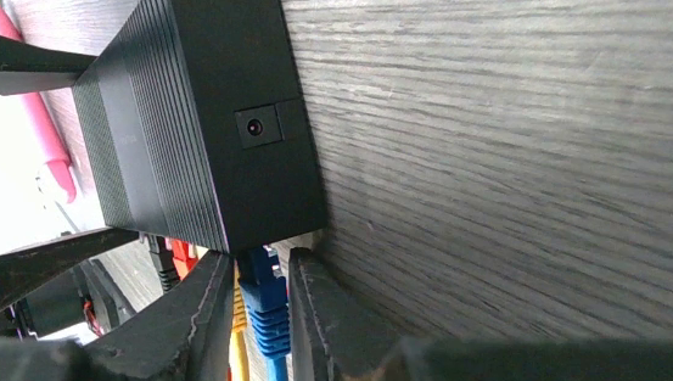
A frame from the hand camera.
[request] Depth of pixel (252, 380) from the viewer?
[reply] It's roughly 21.6 centimetres from the lens.
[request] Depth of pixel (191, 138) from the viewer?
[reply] It's roughly 12.2 centimetres from the lens.
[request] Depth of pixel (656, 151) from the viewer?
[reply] It's roughly 7.2 centimetres from the lens.
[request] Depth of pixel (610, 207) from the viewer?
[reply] It's roughly 7.8 centimetres from the lens.
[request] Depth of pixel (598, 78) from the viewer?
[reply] It's roughly 7.5 centimetres from the lens.
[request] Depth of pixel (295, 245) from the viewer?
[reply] It's roughly 15.1 centimetres from the lens.
